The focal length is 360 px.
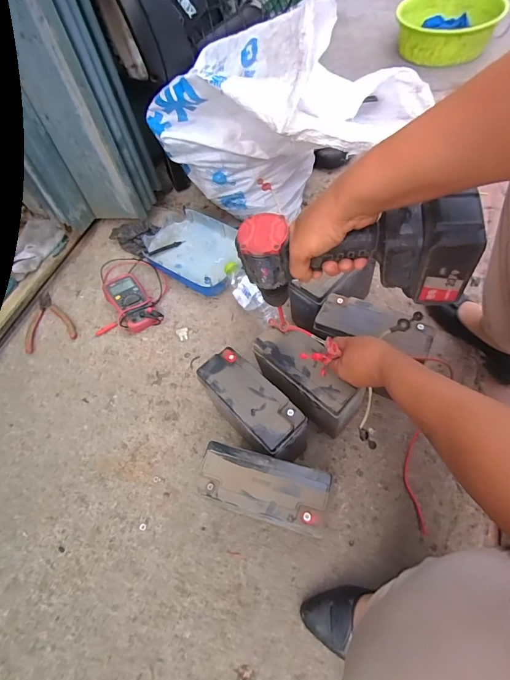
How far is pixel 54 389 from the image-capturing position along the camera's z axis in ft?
2.451

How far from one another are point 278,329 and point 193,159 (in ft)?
1.446

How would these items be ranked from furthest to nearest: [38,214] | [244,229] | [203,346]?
[38,214] > [203,346] > [244,229]

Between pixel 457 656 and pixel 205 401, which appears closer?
pixel 457 656

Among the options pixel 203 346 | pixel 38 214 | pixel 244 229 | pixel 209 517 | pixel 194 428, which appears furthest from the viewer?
pixel 38 214

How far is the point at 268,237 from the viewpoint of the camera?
395mm

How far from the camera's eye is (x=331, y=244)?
36.6 centimetres

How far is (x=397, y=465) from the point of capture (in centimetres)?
61.6

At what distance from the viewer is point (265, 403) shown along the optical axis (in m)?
0.528

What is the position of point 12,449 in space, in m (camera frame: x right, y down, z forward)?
(-0.463, 0.208, 0.690)

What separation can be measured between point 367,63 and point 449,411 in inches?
56.28

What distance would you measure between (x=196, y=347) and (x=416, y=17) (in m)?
1.466

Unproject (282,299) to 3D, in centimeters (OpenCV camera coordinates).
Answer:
(3.9, -5.6, 49.8)

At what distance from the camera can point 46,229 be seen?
0.953 m

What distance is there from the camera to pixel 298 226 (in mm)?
373

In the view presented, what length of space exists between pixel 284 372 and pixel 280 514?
0.204 metres

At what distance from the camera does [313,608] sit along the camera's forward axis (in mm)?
515

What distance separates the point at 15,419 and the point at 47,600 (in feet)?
1.080

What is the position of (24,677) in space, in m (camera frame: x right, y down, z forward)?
(-0.343, 0.502, 0.538)

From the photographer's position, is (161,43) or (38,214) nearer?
(161,43)

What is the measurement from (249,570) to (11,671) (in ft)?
1.253

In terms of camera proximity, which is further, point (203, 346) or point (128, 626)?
point (203, 346)

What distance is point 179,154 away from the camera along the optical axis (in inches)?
29.99
